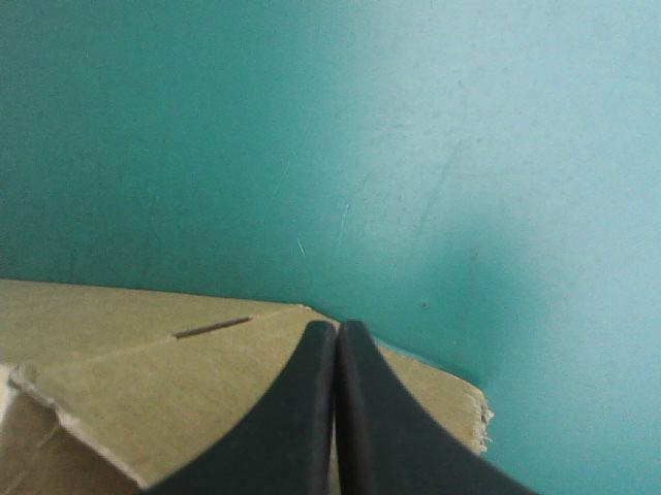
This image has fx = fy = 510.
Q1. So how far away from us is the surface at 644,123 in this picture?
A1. 0.242 m.

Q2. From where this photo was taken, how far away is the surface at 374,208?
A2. 0.280 m.

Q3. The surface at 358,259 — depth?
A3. 0.282 m.

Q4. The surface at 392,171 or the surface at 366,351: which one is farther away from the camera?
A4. The surface at 392,171.

